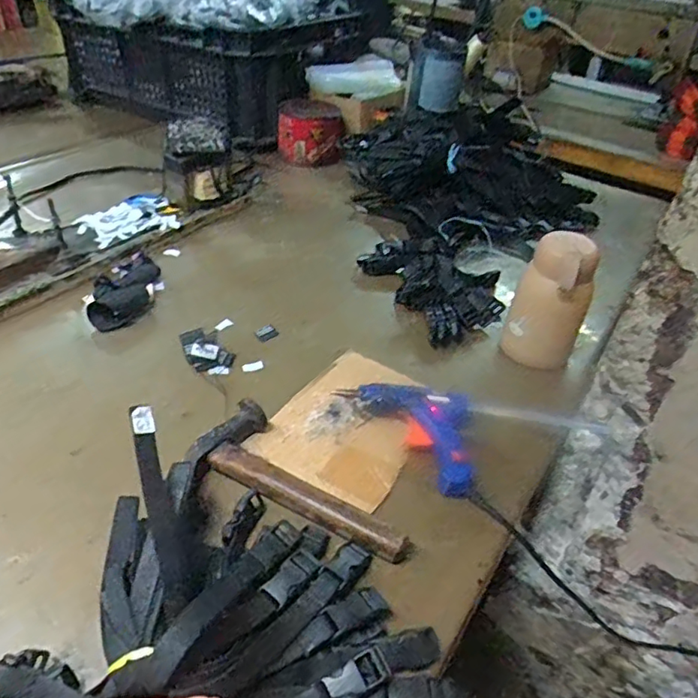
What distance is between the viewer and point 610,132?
4.404 ft

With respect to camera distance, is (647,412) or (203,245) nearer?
(647,412)

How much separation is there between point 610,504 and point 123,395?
0.445 metres

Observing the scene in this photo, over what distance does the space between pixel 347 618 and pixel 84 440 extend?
271 mm

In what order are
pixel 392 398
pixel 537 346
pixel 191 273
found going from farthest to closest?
1. pixel 191 273
2. pixel 537 346
3. pixel 392 398

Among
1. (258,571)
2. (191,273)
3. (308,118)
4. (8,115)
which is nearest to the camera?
(258,571)

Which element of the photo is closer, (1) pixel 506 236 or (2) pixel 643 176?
(1) pixel 506 236

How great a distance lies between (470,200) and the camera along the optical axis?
897mm

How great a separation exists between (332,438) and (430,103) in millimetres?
788

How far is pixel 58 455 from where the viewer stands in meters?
0.475

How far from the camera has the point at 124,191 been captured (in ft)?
2.927

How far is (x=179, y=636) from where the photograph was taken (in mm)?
330

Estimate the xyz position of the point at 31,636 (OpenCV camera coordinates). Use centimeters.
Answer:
(-20.4, 18.5, 36.5)

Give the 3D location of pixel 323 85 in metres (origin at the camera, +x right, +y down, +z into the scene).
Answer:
(-0.046, -0.483, 1.043)

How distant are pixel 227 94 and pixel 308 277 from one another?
450 mm

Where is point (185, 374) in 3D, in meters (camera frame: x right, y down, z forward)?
(-0.162, 0.026, 0.563)

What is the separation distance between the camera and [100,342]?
0.592 meters

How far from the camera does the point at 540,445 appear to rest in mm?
508

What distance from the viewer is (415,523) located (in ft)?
1.497

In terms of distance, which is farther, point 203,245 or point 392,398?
point 203,245

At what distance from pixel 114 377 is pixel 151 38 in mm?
773

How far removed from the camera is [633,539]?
466 mm

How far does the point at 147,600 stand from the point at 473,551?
24.2 cm
